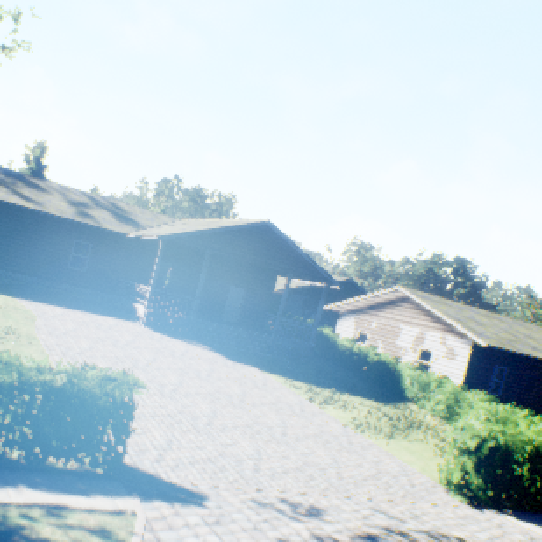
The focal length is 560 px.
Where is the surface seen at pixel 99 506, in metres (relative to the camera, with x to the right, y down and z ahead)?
(-2.75, 3.75, 8.51)

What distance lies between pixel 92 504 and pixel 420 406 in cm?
2326

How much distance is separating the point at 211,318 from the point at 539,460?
63.0 ft

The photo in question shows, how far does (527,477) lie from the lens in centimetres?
1694

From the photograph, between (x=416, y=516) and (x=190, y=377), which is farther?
(x=190, y=377)

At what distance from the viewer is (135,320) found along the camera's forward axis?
26.9 meters

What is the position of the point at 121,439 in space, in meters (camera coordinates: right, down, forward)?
(-2.81, 3.16, 10.09)

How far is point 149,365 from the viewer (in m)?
19.2

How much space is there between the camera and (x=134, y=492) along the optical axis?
31.2 ft

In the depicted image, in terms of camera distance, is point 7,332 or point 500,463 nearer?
point 500,463

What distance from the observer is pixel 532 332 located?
1534 inches

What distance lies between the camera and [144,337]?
23.8 metres

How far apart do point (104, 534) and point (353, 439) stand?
11.9 meters

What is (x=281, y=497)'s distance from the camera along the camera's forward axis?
1185cm

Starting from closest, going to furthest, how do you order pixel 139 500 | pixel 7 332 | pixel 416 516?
pixel 139 500, pixel 416 516, pixel 7 332

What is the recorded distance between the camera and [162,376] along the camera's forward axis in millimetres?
18383

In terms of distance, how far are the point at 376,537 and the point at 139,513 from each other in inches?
187

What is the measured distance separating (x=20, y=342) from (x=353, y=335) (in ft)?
82.0

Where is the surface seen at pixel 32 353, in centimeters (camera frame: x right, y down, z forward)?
(-741, 259, 1632)

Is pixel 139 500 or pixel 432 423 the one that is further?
pixel 432 423

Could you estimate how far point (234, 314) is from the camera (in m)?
34.6

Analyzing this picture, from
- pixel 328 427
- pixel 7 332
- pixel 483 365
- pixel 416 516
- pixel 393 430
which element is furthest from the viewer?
pixel 483 365

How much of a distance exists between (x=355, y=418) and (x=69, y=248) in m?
17.0
